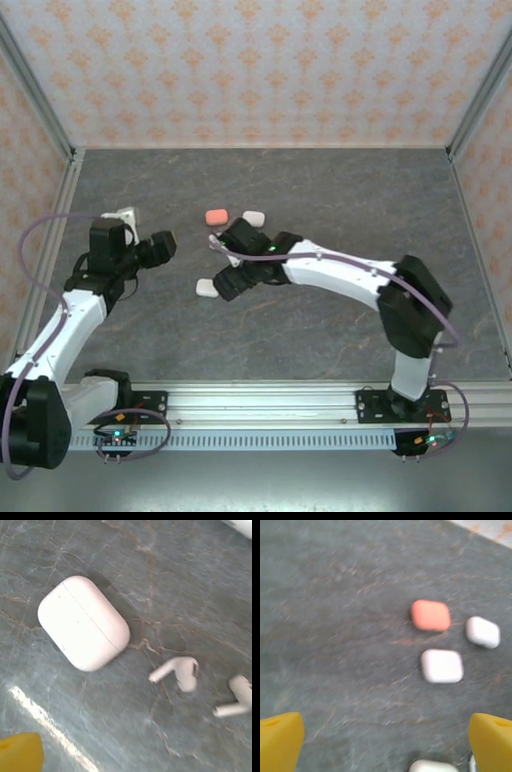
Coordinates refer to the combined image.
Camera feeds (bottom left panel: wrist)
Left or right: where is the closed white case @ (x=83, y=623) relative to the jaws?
left

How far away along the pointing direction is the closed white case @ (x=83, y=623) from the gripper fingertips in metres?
0.085 m

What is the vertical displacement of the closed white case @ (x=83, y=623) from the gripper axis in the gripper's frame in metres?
0.015 m up

